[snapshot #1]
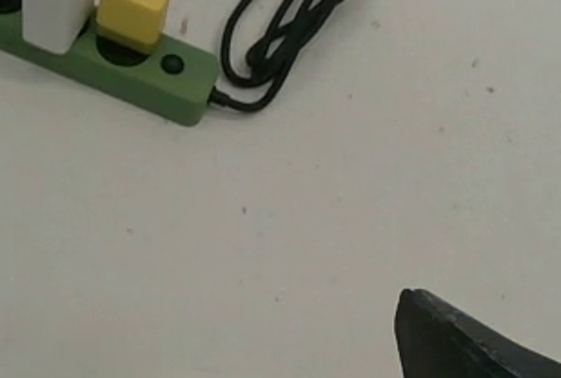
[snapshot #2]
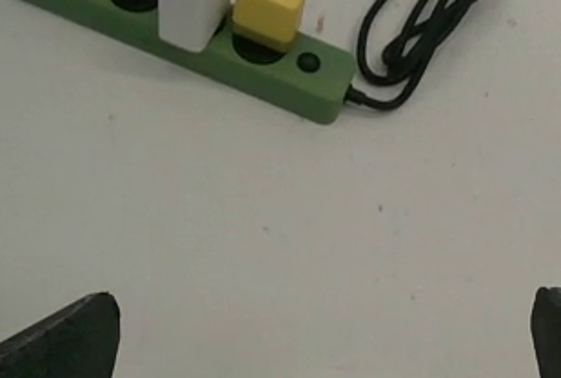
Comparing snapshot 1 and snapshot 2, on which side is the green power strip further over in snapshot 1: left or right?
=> left
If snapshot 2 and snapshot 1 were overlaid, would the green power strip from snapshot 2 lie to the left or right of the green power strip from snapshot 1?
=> right
